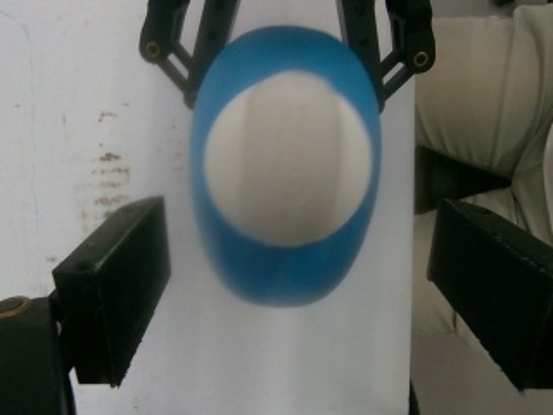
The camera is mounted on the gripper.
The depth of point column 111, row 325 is 72 mm.
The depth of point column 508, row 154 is 443 mm.
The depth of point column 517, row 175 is 444 mm.
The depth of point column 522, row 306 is 74 mm.
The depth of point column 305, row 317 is 297 mm.
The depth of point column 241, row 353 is 298 mm.
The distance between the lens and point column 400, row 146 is 294 mm.
